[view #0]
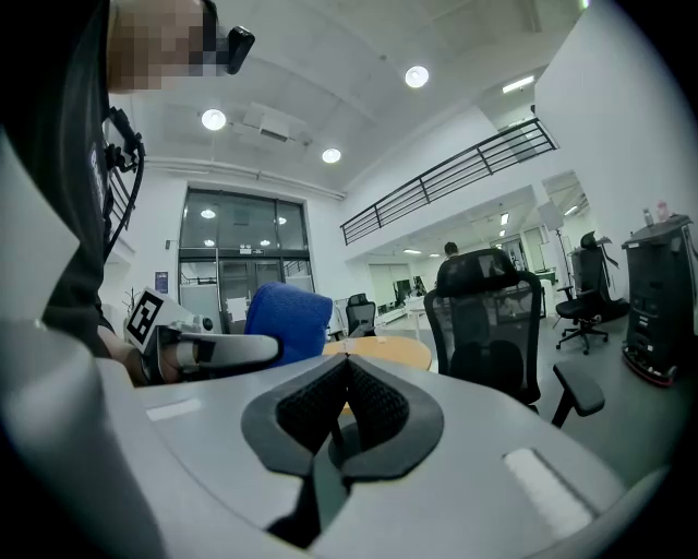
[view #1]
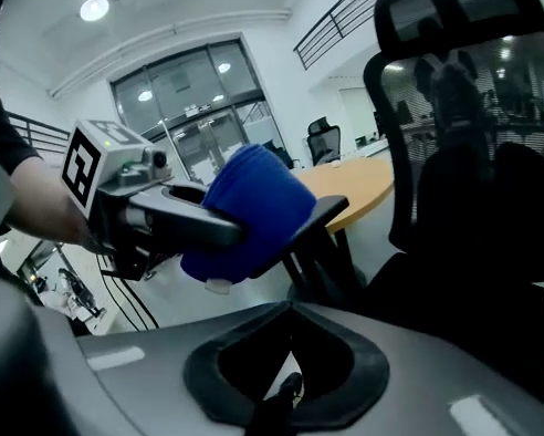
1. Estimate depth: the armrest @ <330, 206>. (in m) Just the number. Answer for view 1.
0.30
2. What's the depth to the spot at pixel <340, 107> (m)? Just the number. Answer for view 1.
4.30
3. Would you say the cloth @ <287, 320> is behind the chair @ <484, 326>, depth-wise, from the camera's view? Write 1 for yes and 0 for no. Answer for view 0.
0
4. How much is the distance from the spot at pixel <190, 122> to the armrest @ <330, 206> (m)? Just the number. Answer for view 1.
4.48
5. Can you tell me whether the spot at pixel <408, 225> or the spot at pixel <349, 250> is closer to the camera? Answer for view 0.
spot at pixel <408, 225>
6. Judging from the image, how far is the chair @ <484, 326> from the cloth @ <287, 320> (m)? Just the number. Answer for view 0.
0.77
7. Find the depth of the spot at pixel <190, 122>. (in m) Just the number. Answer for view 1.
3.56
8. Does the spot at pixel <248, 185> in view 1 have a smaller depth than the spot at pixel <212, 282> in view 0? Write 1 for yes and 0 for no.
1
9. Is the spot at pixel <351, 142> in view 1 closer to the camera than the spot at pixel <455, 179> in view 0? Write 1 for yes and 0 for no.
0
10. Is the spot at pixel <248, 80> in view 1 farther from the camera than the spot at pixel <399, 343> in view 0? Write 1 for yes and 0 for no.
1
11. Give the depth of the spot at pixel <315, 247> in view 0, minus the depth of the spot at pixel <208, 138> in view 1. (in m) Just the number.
1.18
